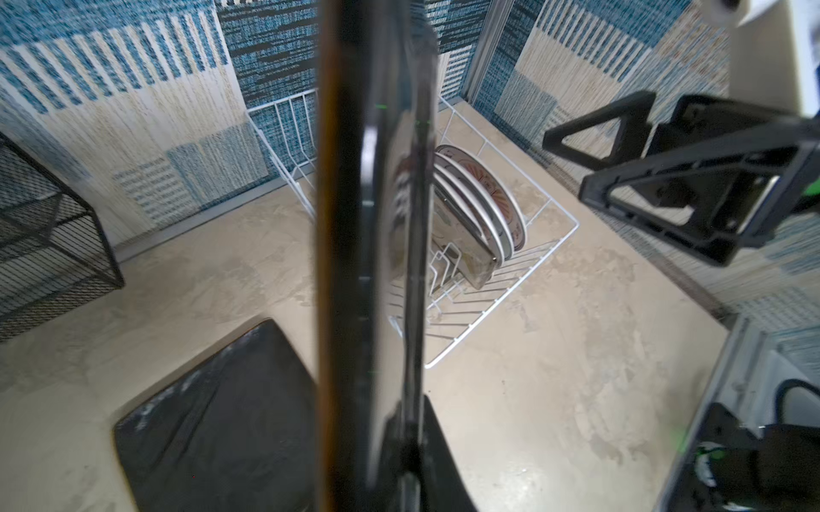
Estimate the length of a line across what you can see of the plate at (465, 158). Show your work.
Physical size ≈ 15.3 cm
Edges: (452, 145), (526, 238)
Size in the image = √((526 - 452)² + (238 - 145)²) = 119 px
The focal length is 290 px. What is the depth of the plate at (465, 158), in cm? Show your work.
Depth = focal length × physical size / size in the image = 290 × 15.3 / 119 = 37.3 cm
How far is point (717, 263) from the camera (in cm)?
15.5
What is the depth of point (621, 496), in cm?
38.7
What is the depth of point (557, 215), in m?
0.614
